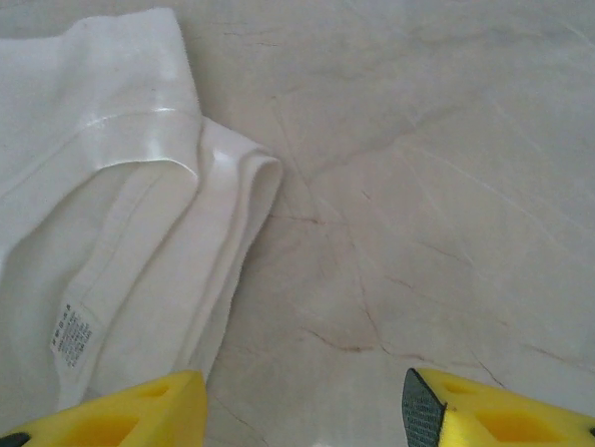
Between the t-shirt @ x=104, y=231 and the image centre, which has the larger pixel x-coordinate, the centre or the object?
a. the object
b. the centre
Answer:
b.
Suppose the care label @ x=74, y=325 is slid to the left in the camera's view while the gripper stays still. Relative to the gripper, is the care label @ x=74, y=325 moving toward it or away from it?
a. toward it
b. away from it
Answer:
b.
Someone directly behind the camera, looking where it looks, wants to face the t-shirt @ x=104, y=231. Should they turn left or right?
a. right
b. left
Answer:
b.
